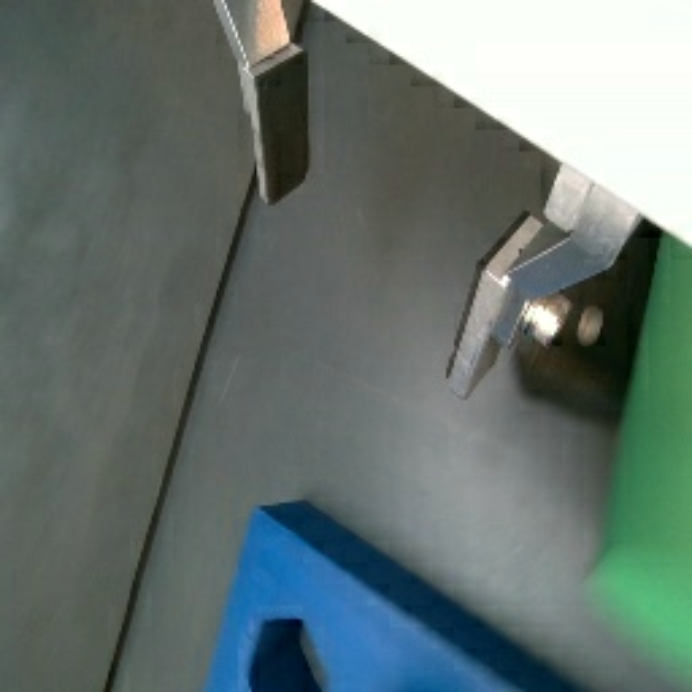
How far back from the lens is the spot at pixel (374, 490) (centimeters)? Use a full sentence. The spot at pixel (374, 490) lies at roughly 24.5 cm from the camera.
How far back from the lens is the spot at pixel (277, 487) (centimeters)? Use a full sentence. The spot at pixel (277, 487) lies at roughly 27.3 cm from the camera.
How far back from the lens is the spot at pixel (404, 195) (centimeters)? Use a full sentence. The spot at pixel (404, 195) lies at roughly 26.3 cm from the camera.
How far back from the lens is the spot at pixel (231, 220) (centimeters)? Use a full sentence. The spot at pixel (231, 220) lies at roughly 30.8 cm from the camera.
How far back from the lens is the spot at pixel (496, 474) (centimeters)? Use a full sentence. The spot at pixel (496, 474) lies at roughly 21.8 cm from the camera.
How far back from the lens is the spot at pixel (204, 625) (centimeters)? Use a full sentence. The spot at pixel (204, 625) lies at roughly 28.3 cm from the camera.
